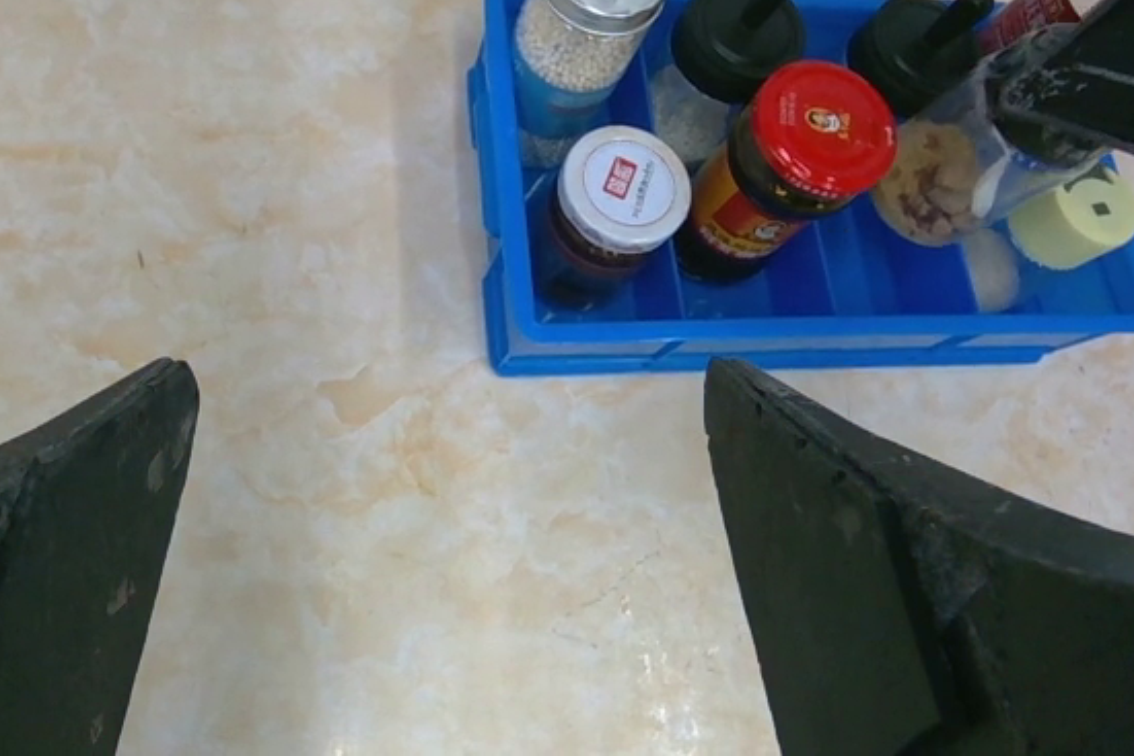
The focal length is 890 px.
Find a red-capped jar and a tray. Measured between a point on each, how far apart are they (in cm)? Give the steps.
Red-capped jar: pixel (811, 149), depth ≈ 38.4 cm
Tray: pixel (816, 328), depth ≈ 41.8 cm
Gap in the image plane ≈ 8.2 cm
Depth gap = 41.8 - 38.4 = 3.4 cm
Straight-line distance = √(gap in the image plane² + depth gap²) = √(8.2² + 3.4²) = 8.9 cm
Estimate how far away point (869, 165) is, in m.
0.386
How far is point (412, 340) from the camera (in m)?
0.476
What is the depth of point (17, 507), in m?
0.086
